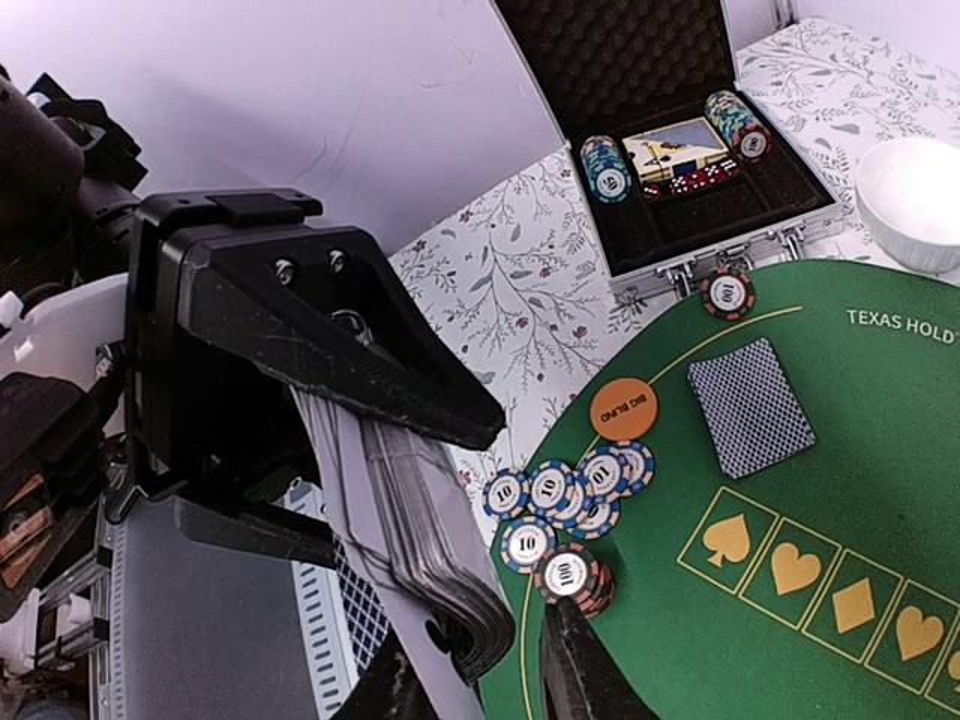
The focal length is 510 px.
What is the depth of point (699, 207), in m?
0.411
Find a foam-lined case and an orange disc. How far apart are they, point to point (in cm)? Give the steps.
Foam-lined case: at (621, 68), depth ≈ 43.6 cm
Orange disc: at (624, 404), depth ≈ 34.8 cm
Gap in the image plane ≈ 32.0 cm
Depth gap = 43.6 - 34.8 = 8.8 cm
Distance = √(gap in the image plane² + depth gap²) = √(32.0² + 8.8²) = 33.2 cm
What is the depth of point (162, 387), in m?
0.117
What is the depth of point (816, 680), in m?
0.200
